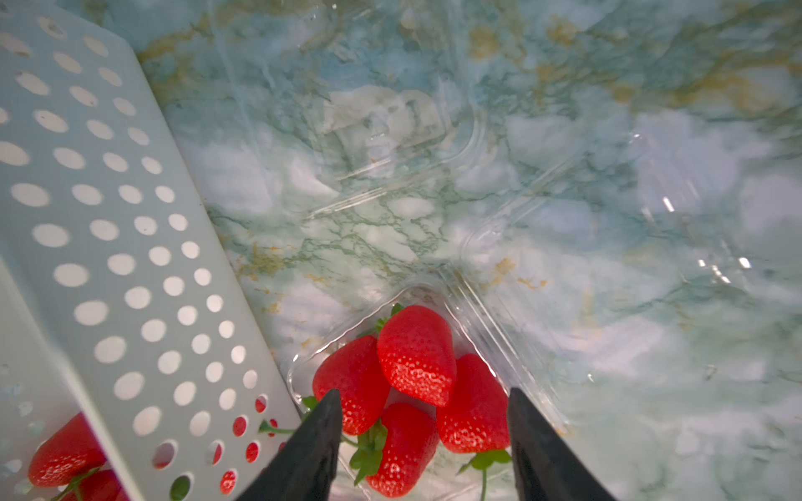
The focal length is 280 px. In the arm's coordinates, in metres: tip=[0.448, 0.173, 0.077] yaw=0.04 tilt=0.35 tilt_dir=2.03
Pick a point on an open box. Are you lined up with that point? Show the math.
Open box: at (491, 343)
Spot straight below the gripper: (425, 357)
Error right in the image: about 0.032 m
Error up in the image: about -0.006 m (as if seen from straight overhead; perspective puts the point's pixel above the landing spot)
Image right, in the arm's axes = (cos(yaw), sin(yaw)) = (cos(0.04), sin(0.04)) = (0.999, 0.040)
Image up, in the arm's axes = (-sin(yaw), cos(yaw)) = (-0.040, 0.999)
Move = error right * image right + error up * image up = 0.032 * (0.999, 0.040) + (-0.006) * (-0.040, 0.999) = (0.032, -0.005) m
Target = tip + move = (0.448, 0.173) + (0.032, -0.005) = (0.480, 0.168) m
Distance to move = sqrt(0.032^2 + (-0.005)^2) = 0.032 m
Lined up (within 0.02 m)? 0.032 >= 0.02, so no
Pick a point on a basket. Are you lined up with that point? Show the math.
Basket: at (130, 216)
Spot straight below the gripper: (425, 357)
Error right in the image: about -0.137 m
Error up in the image: about 0.057 m
Image right, in the arm's axes = (cos(yaw), sin(yaw)) = (cos(0.04), sin(0.04)) = (0.999, 0.040)
Image up, in the arm's axes = (-sin(yaw), cos(yaw)) = (-0.040, 0.999)
Move = error right * image right + error up * image up = -0.137 * (0.999, 0.040) + 0.057 * (-0.040, 0.999) = (-0.139, 0.051) m
Target = tip + move = (0.448, 0.173) + (-0.139, 0.051) = (0.309, 0.224) m
Distance to move = sqrt((-0.139)^2 + 0.051^2) = 0.148 m
Lined up (within 0.02 m)? 0.148 >= 0.02, so no
